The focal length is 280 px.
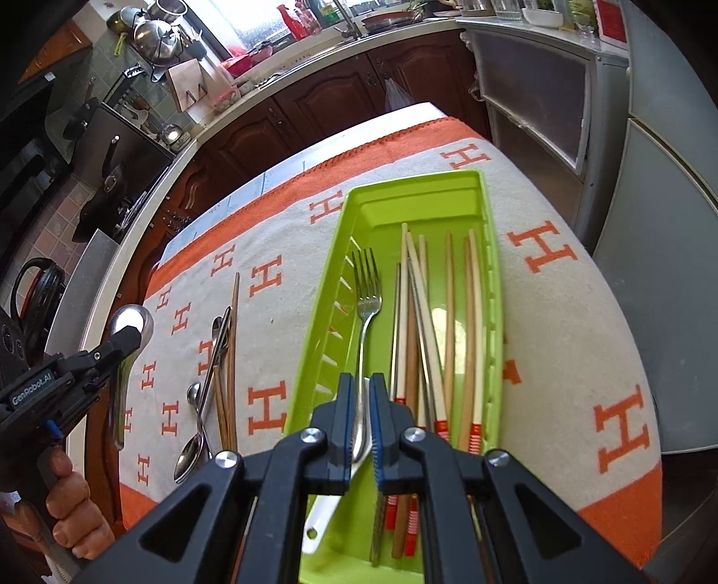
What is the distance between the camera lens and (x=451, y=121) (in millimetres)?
307

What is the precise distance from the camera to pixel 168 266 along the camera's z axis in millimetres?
465

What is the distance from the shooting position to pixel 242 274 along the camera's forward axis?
320 millimetres

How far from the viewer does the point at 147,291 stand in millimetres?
472

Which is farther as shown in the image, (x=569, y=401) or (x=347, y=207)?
(x=347, y=207)

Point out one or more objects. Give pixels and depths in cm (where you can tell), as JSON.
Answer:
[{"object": "green plastic tray", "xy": [489, 279]}, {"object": "metal fork", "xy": [368, 297], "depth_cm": 22.0}, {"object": "white utensil handle", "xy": [323, 517], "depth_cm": 13.6}]

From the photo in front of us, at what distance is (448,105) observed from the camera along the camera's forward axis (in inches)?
31.33

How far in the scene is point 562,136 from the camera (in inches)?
16.45

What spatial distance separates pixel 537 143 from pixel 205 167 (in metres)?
1.154

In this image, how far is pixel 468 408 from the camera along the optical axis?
0.493 ft

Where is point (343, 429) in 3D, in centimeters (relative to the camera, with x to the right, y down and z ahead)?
(-0.5, 3.8, 8.1)

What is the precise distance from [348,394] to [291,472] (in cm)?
4.3

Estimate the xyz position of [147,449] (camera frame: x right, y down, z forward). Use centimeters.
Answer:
(-29.9, 19.7, 26.2)

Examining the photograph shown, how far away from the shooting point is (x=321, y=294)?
0.607 feet

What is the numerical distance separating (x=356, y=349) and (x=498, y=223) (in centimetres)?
16.1

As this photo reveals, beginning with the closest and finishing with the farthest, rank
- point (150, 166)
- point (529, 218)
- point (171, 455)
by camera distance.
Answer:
1. point (529, 218)
2. point (171, 455)
3. point (150, 166)

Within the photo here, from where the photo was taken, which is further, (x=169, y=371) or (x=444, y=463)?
(x=169, y=371)

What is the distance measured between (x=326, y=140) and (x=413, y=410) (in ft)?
1.513
